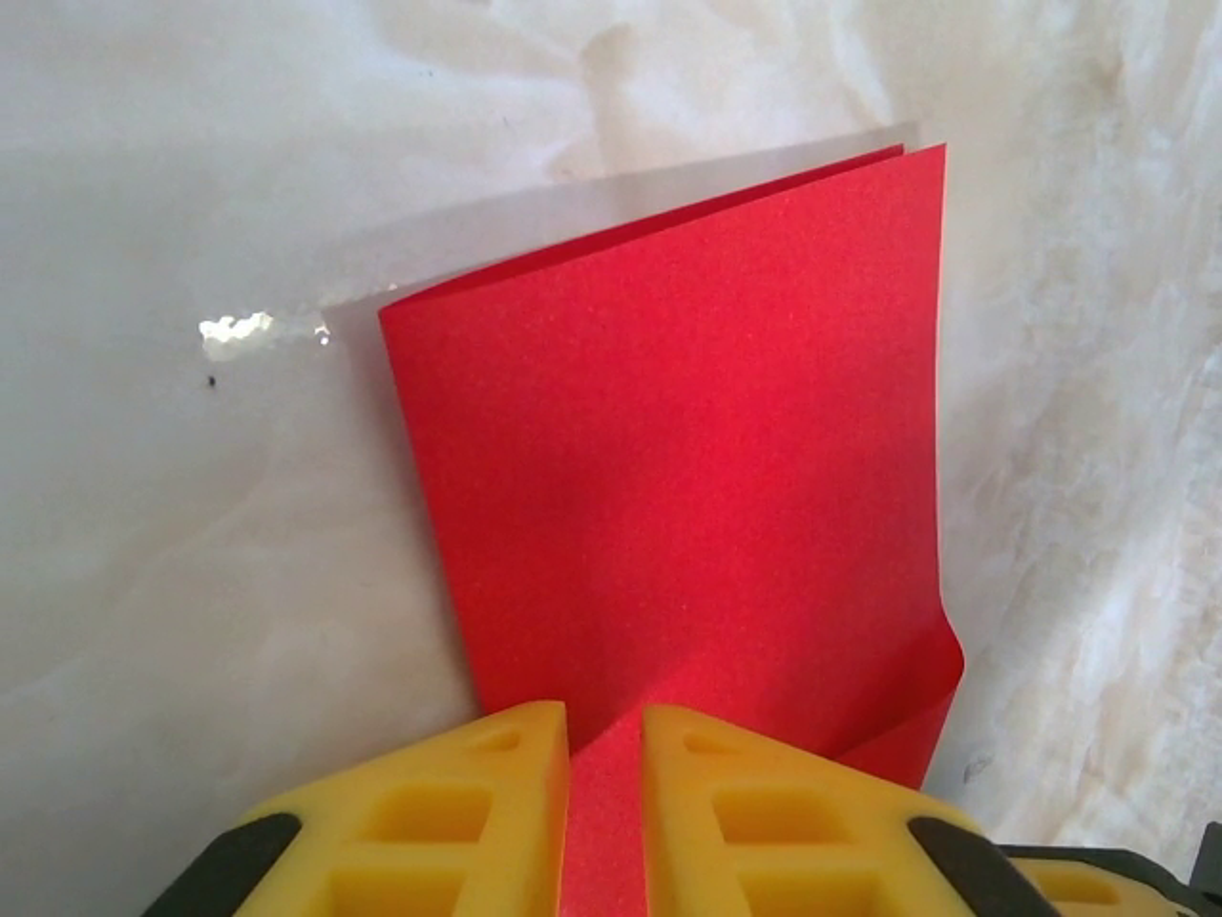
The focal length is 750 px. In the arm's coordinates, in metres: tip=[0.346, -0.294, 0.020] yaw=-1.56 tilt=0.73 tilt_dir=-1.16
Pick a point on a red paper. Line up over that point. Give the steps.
Red paper: at (669, 411)
Where the gripper would land: (586, 726)
Offset right in the image ≈ 0.011 m
Offset up in the image ≈ 0.040 m
Image right, in the arm's axes = (cos(yaw), sin(yaw)) = (cos(-1.56), sin(-1.56)) = (0.011, -1.000)
Image up, in the arm's axes = (-sin(yaw), cos(yaw)) = (1.000, 0.011)
Move = offset right * image right + offset up * image up = 0.011 * (0.011, -1.000) + 0.040 * (1.000, 0.011) = (0.040, -0.011) m
Goal = tip + move = (0.346, -0.294) + (0.040, -0.011) = (0.386, -0.305) m
Distance to move = sqrt(0.040^2 + (-0.011)^2) = 0.041 m
Lined up before moving (within 0.02 m)? 0.041 >= 0.02, so no
